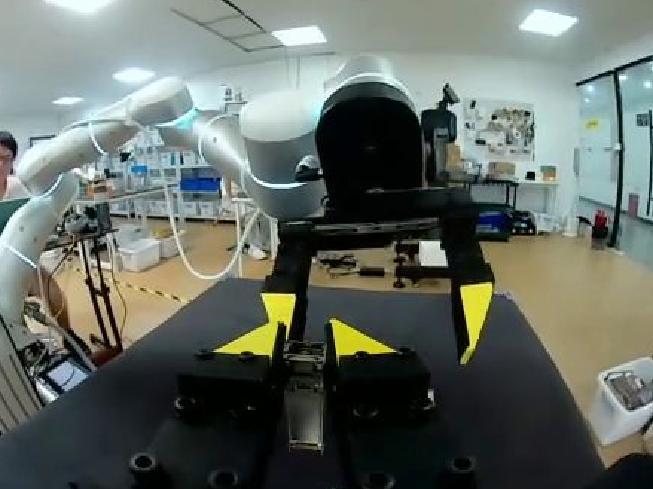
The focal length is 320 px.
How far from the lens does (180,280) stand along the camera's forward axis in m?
2.501

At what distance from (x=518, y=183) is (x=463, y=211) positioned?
13.409 ft

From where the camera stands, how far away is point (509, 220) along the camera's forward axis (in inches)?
133.93

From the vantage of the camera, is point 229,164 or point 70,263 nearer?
point 229,164

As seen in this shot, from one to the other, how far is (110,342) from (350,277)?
1931 mm

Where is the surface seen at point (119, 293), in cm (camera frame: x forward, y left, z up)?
(214.4, 167.0, -45.0)

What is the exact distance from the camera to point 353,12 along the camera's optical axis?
2.552 metres

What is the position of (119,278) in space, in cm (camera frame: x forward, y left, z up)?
(241.9, 187.7, -36.7)

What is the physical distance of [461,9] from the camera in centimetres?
224.1

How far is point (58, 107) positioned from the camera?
4.326 metres

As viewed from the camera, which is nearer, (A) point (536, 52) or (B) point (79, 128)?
(B) point (79, 128)

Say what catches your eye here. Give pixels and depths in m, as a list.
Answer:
- small silver optical module (304,406): 0.096 m

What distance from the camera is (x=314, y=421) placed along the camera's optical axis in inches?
3.88

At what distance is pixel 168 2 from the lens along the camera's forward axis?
196.0cm

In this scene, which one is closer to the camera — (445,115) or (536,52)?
(445,115)

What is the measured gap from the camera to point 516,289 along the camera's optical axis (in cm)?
215.9

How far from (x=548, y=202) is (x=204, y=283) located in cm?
436.9

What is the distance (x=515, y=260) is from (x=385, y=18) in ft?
9.363
